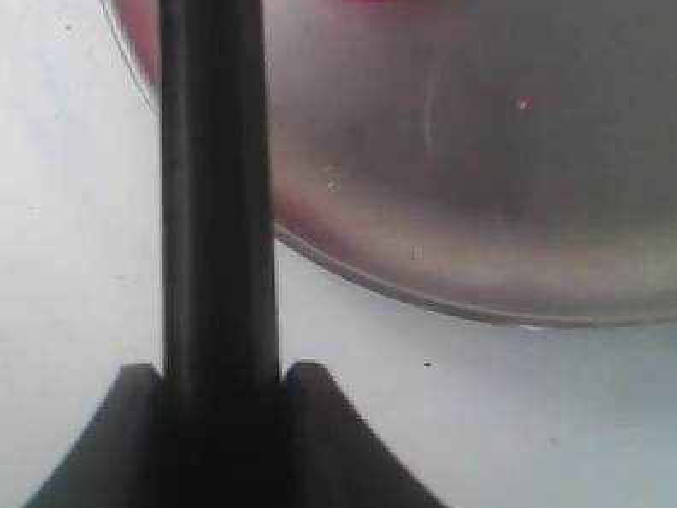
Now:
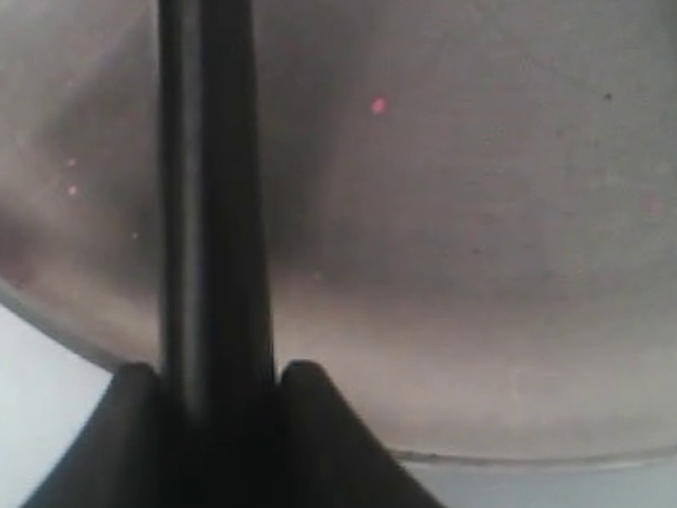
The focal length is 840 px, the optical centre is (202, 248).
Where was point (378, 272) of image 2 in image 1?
[541, 213]
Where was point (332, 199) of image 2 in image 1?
[503, 170]
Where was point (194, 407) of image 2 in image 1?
on the gripper
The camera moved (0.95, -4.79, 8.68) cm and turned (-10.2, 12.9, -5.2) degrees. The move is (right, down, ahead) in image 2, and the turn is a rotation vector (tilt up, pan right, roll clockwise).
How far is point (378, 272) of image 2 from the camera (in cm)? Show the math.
Same point in image 1: (541, 213)
Lens distortion: small
Corrected for the turn = (541, 213) rotated by (10.2, -12.9, 5.2) degrees = (349, 89)
Disparity in y = 89 − 272 = -183 px
Pixels from centre = 89 − 248 = -159 px
Depth = (focal length × move down − pixels from centre × move ahead) ÷ disparity = (840 × (-4.79) − (-159) × 8.68) ÷ (-183) = (-4023.6 − (-1380.12)) ÷ (-183) = -2643.48 ÷ (-183) = 14.4 cm
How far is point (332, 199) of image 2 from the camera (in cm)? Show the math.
Same point in image 1: (503, 170)
Lens distortion: small
Corrected for the turn = (503, 170) rotated by (10.2, -12.9, 5.2) degrees = (320, 42)
Disparity in y = 42 − 199 = -157 px
Pixels from centre = 42 − 248 = -206 px
Depth = (focal length × move down − pixels from centre × move ahead) ÷ disparity = (840 × (-4.79) − (-206) × 8.68) ÷ (-157) = (-4023.6 − (-1788.08)) ÷ (-157) = -2235.52 ÷ (-157) = 14.2 cm
